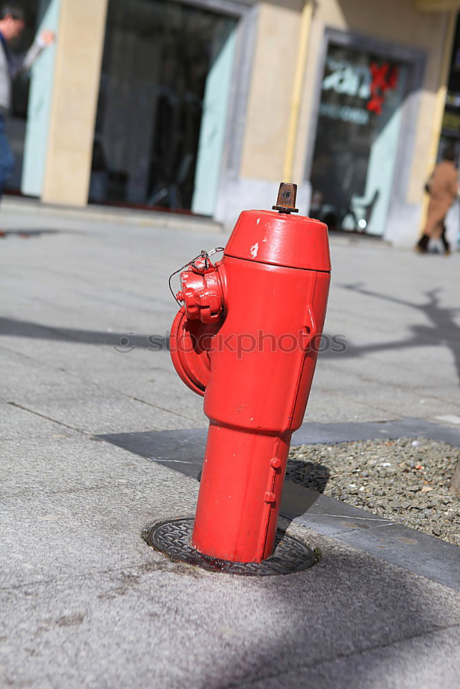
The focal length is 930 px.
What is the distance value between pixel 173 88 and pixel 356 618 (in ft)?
51.0

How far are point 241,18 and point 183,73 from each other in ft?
4.71

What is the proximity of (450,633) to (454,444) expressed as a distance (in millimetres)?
2216

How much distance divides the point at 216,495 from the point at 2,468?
102 centimetres

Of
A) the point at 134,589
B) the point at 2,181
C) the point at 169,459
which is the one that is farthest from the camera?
the point at 2,181

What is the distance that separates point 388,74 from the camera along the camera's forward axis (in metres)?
19.3

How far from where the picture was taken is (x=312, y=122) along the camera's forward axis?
17.7m

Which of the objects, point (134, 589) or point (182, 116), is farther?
point (182, 116)

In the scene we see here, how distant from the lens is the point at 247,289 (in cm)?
278

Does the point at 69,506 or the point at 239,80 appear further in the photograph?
the point at 239,80

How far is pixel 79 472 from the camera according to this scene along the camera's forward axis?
3.60 m

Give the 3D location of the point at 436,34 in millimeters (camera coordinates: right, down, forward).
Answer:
(4318, -6470, 19422)

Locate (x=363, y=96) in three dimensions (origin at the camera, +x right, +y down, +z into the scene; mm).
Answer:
(2747, -5105, 19109)

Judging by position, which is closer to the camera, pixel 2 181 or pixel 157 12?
pixel 2 181

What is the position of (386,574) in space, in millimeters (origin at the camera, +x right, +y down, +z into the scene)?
(504, 743, 2996)

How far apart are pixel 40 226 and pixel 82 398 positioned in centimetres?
884

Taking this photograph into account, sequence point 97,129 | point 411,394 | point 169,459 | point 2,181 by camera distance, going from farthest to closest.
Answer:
point 97,129 → point 2,181 → point 411,394 → point 169,459

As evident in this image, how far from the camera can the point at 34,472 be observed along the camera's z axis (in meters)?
3.54

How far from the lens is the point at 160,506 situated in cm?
337

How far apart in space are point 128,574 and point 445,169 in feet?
51.3

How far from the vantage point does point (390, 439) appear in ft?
15.5

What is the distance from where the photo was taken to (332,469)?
4125mm

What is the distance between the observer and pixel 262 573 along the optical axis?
289cm
